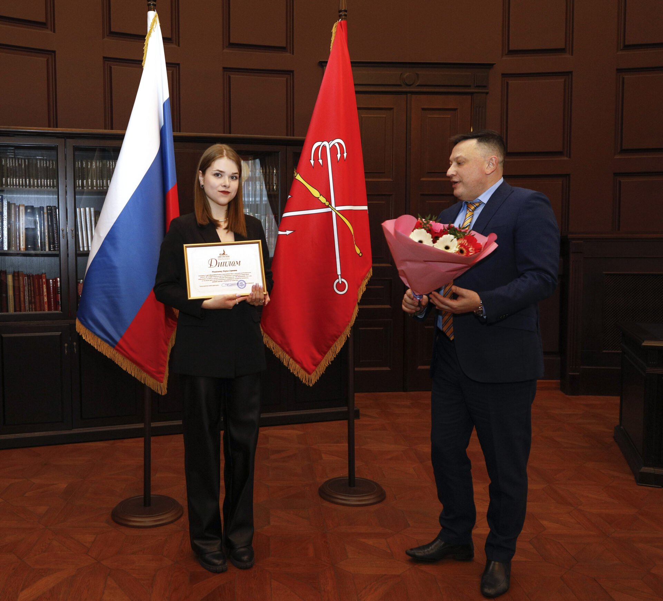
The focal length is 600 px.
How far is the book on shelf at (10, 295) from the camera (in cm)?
408.2
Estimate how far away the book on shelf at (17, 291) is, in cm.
409.0
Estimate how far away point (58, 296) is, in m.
4.148
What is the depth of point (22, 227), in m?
4.094
